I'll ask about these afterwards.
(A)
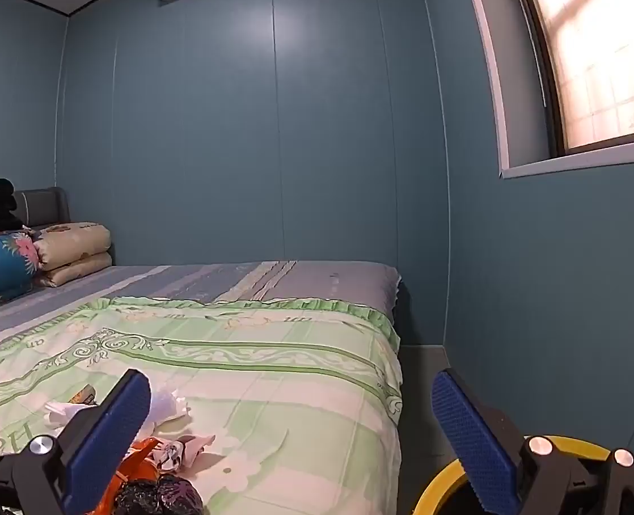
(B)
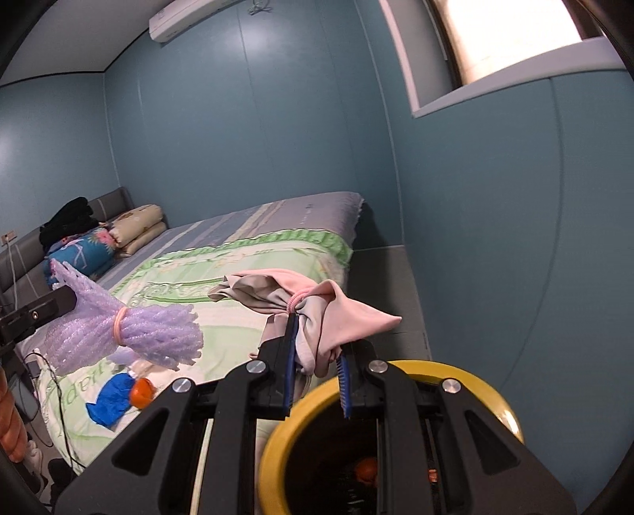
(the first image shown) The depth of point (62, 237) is 1.59 m.
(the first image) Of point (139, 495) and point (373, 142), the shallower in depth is point (139, 495).
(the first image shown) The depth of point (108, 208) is 2.04 m.
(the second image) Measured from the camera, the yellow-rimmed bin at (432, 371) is 0.25 m away.
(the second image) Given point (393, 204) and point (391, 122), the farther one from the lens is point (393, 204).
